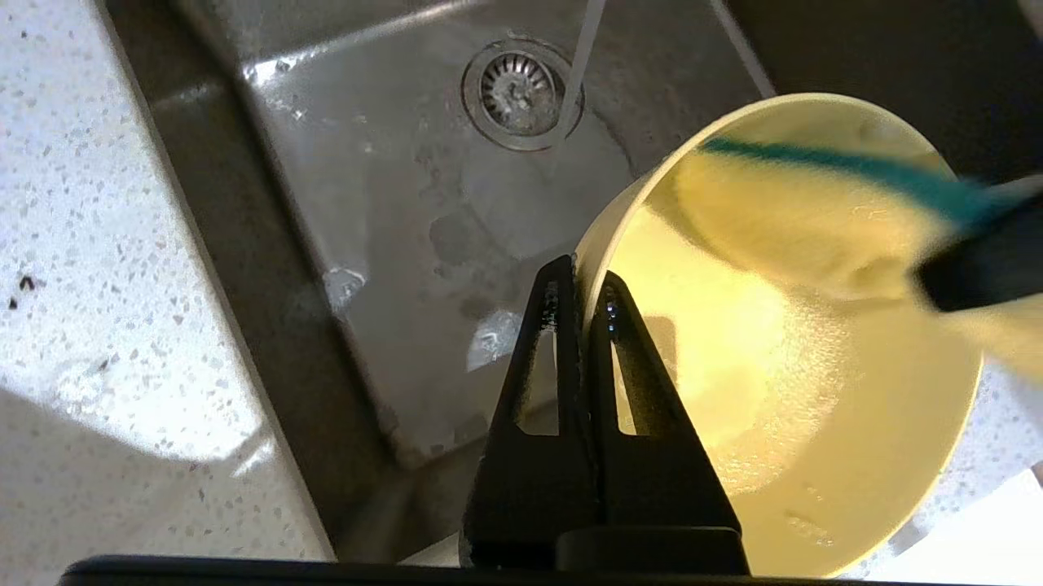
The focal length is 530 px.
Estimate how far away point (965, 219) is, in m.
0.108
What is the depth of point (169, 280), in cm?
22.3
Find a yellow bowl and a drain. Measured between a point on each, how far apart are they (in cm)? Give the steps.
Yellow bowl: pixel (827, 387), depth ≈ 18.0 cm
Drain: pixel (512, 90), depth ≈ 50.5 cm
Gap across the image ≈ 26.2 cm
Depth gap = 50.5 - 18.0 = 32.5 cm
Straight-line distance = sqrt(gap across the image^2 + depth gap^2) = sqrt(26.2^2 + 32.5^2) = 41.7 cm
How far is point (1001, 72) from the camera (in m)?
0.351
